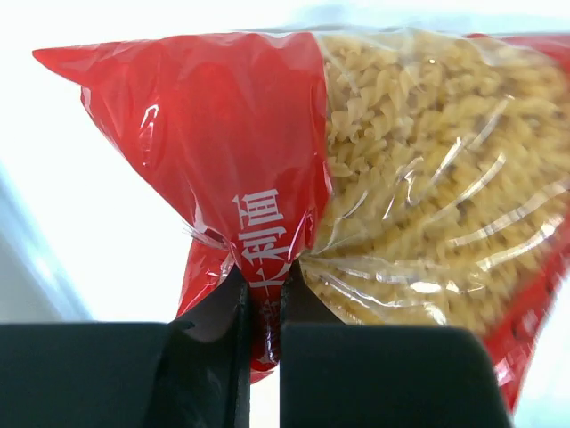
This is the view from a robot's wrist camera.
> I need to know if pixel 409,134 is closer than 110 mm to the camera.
No
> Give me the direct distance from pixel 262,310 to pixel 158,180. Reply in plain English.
Measured in 3D, the distance from pixel 262,310 to pixel 158,180 is 55 mm.
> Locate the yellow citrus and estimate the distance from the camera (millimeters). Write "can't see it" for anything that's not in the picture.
can't see it
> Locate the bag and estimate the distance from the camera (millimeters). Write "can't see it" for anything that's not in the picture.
419,170, 149 mm
